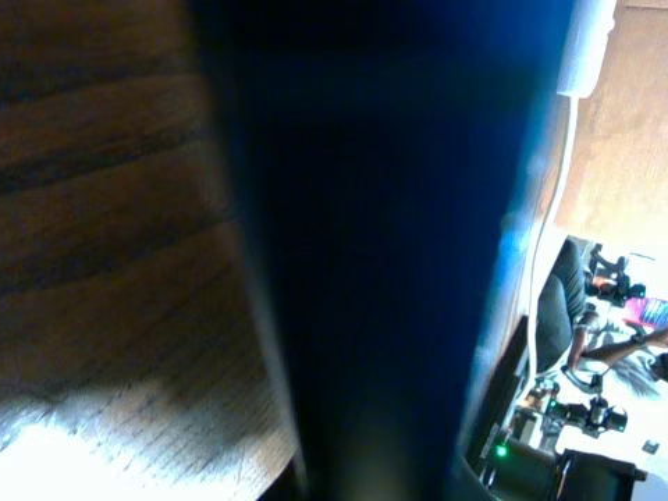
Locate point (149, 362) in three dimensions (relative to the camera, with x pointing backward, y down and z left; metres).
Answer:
(-0.091, 0.021, 0.035)

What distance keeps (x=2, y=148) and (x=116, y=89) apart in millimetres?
17

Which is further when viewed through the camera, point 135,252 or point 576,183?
point 576,183

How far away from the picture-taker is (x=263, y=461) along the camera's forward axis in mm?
136

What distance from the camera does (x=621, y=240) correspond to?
0.771m

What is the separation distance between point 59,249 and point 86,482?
4.5cm

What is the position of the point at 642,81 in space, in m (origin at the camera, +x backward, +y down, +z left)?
(-0.653, -0.265, -0.481)

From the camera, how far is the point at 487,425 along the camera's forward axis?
470 mm

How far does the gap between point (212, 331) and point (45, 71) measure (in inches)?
2.29

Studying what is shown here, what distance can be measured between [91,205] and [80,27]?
25mm

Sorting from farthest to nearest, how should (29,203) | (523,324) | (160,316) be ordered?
(523,324)
(160,316)
(29,203)

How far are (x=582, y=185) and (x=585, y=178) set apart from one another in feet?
0.047

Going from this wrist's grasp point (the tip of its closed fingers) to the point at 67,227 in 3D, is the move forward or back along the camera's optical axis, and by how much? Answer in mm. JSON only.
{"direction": "back", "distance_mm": 24}

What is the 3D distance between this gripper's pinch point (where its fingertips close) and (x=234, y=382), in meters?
0.039

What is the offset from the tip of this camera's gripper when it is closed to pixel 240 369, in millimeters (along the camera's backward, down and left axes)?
(-19, -5, 32)

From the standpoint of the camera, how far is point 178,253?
3.50 inches

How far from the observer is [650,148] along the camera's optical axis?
683 mm

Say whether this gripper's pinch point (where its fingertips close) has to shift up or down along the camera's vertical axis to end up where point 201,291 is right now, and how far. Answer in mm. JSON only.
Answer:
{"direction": "up", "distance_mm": 25}

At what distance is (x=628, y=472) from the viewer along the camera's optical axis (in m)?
0.376

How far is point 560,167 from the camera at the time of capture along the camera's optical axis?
39.9 cm

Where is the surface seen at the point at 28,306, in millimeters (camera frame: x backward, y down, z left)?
(-70, 8, 44)

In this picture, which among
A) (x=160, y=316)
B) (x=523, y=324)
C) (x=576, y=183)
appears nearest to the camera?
(x=160, y=316)

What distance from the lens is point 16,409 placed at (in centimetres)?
7.3

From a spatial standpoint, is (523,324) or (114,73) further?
(523,324)

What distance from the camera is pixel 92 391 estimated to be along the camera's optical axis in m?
0.082
